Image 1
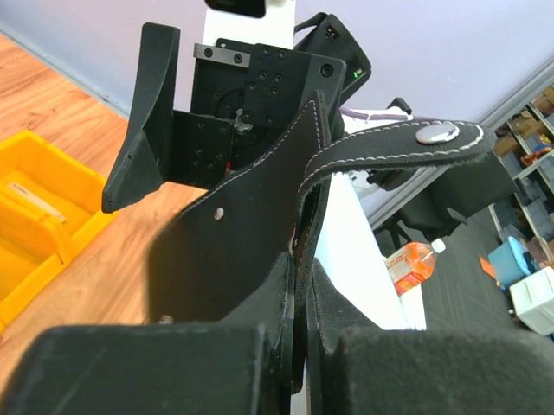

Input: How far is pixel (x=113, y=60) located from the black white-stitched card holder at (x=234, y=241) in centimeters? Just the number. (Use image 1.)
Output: 86.9
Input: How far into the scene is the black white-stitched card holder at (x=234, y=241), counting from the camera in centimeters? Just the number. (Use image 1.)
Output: 16.3
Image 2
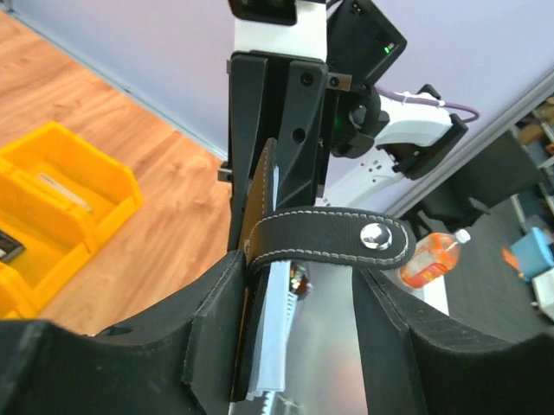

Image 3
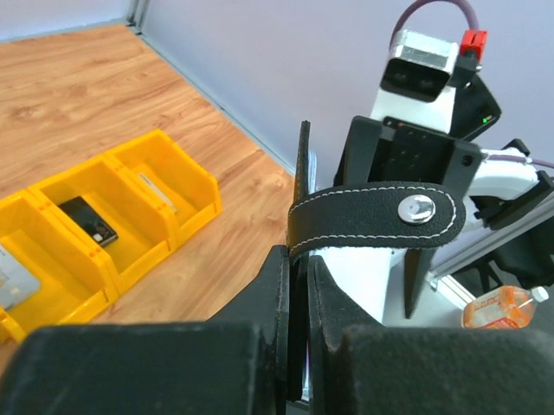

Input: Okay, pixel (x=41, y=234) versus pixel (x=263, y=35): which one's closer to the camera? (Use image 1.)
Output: pixel (x=263, y=35)
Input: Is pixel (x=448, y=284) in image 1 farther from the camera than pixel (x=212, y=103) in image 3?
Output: Yes
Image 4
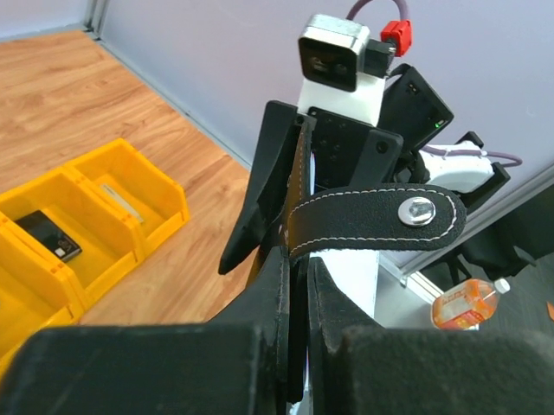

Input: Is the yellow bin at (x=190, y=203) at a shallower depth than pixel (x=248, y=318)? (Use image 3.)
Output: No
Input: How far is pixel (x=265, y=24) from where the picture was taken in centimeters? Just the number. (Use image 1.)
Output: 24.5
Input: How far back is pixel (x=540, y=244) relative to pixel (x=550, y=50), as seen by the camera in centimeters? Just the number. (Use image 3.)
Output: 155.7
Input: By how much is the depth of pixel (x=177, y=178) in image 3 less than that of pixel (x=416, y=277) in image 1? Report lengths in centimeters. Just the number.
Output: 22.4
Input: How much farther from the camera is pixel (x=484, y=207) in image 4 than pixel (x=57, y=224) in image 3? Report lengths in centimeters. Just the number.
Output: 33.3
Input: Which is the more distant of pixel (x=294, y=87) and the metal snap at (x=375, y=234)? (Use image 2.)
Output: pixel (x=294, y=87)
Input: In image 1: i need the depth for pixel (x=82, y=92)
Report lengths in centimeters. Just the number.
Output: 83.2
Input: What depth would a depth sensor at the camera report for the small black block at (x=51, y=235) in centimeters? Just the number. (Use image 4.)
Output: 56.1
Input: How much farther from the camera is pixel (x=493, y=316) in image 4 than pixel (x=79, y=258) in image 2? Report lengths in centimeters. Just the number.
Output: 222.5
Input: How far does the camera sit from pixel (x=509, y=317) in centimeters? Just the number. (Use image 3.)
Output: 80.8
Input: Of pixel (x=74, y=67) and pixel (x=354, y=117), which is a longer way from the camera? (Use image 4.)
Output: pixel (x=74, y=67)
